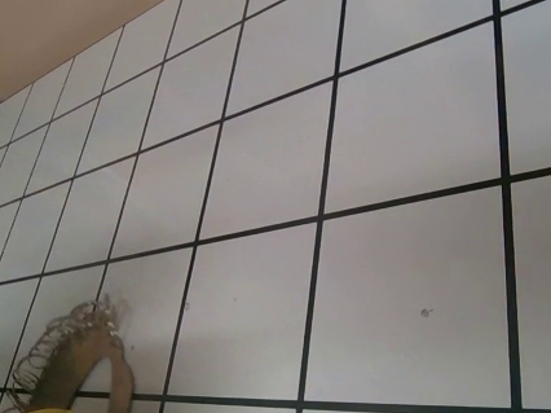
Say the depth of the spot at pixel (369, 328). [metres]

0.234 m

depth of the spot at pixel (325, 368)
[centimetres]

23.9 cm

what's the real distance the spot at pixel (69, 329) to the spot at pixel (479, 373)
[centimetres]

31.5 cm

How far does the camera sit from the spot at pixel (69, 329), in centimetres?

39.5 cm

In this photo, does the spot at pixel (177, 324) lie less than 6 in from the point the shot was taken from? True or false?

false

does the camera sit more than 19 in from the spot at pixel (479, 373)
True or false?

false

